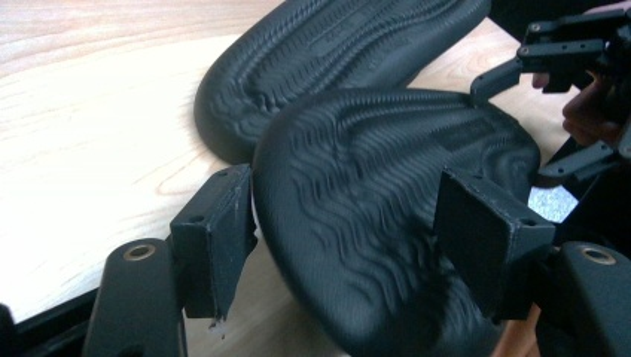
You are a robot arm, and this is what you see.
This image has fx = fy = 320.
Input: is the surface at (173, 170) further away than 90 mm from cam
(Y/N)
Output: Y
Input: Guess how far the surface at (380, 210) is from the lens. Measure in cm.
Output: Approximately 10.6 cm
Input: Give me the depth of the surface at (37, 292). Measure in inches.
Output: Approximately 4.8 in
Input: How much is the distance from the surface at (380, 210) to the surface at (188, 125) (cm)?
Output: Approximately 13.5 cm
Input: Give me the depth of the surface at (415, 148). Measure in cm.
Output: Approximately 14.5 cm
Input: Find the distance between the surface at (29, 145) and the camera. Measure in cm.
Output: Approximately 15.3 cm
